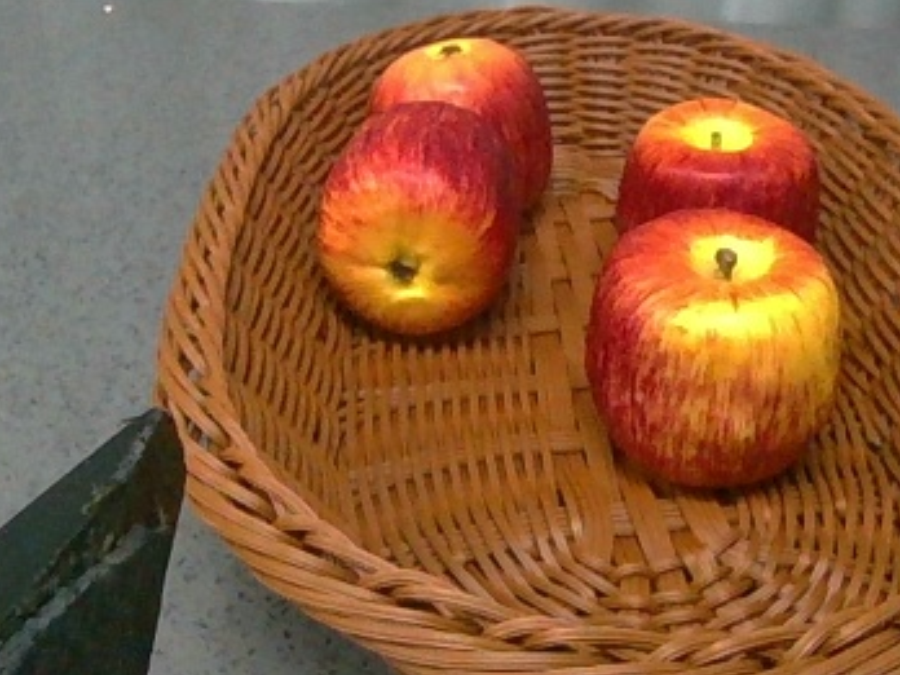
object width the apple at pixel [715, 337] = 65mm
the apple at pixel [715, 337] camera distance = 253mm
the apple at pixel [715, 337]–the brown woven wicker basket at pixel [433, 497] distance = 87mm
